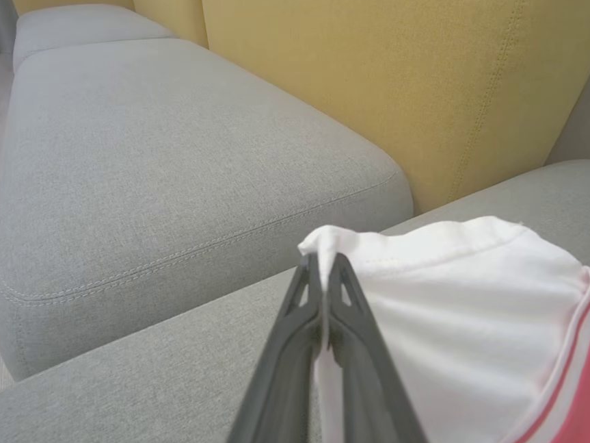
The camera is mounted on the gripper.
For the yellow back cushion located at (397, 76) and the spot at (76, 34), which is farther from the camera?
the spot at (76, 34)
Say the depth of the spot at (88, 100). (Unit: cm)
64.3 cm
distance from camera to the spot at (210, 209), in cm?
39.5 cm
depth from camera for the spot at (6, 75)
(Unit: cm)
209.9 cm
Out of the spot at (9, 433) and the spot at (177, 208), which one is the farther away?
the spot at (177, 208)
Next, the distance between the yellow back cushion located at (397, 76) and the spot at (76, 34). (Unit: cm)
126.8 cm
Tell me the distance from the viewpoint to the spot at (247, 326). (Unit: cm)
24.8 cm
